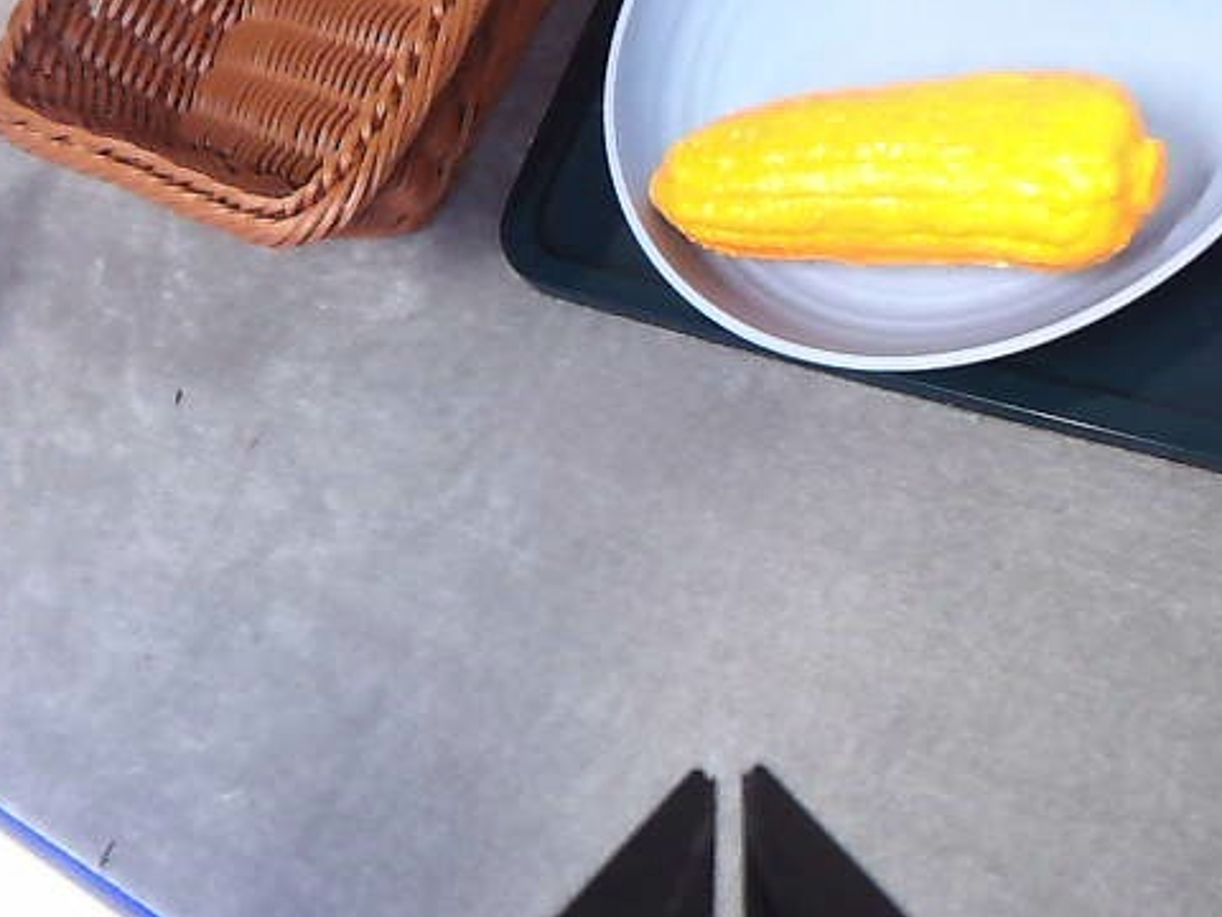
the brown wicker basket vs the light-blue plate nearer:
the light-blue plate
the orange-yellow corn measured width:
0.043 meters
the orange-yellow corn major axis length:
0.133 meters
depth of the orange-yellow corn:
0.283 meters
